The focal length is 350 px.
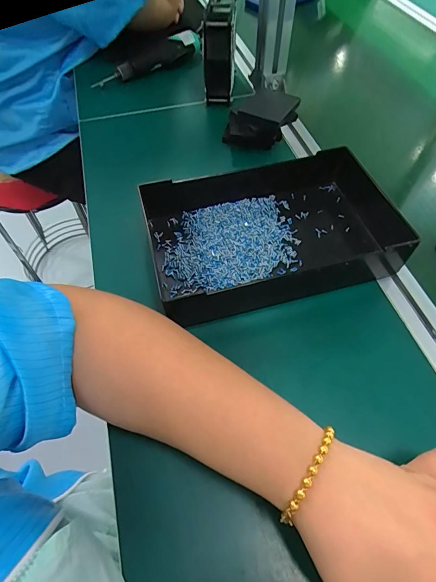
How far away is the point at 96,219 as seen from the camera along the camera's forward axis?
4.008 ft

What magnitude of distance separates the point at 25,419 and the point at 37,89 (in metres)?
0.686

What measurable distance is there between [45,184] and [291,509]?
833mm

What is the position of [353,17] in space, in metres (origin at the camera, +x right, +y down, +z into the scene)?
(0.487, -0.985, 1.270)

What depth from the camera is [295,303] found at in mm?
367

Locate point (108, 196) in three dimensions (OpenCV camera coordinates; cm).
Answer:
(-33.1, -28.6, 106.8)

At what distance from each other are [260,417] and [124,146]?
2.292 feet

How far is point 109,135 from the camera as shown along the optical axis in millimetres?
693

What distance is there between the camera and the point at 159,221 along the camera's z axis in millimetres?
426

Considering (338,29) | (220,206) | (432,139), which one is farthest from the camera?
(338,29)

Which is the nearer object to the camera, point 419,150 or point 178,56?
point 178,56

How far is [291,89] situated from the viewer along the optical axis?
144.9cm

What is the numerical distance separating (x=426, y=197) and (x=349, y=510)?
35.20 inches

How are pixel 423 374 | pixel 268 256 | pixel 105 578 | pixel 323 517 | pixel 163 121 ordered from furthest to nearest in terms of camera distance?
1. pixel 163 121
2. pixel 268 256
3. pixel 423 374
4. pixel 105 578
5. pixel 323 517

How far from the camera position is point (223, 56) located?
1.793 feet

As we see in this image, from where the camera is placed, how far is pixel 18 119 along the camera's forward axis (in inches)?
28.44

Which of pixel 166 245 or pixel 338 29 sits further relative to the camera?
pixel 338 29

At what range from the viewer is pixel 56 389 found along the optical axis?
0.798 feet

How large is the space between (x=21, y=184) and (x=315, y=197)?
0.693 m

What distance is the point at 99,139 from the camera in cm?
70.5

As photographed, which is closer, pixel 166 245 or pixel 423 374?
pixel 423 374

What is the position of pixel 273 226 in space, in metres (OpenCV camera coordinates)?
(0.066, -0.076, 0.418)

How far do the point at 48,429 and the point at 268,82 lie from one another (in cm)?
57.7
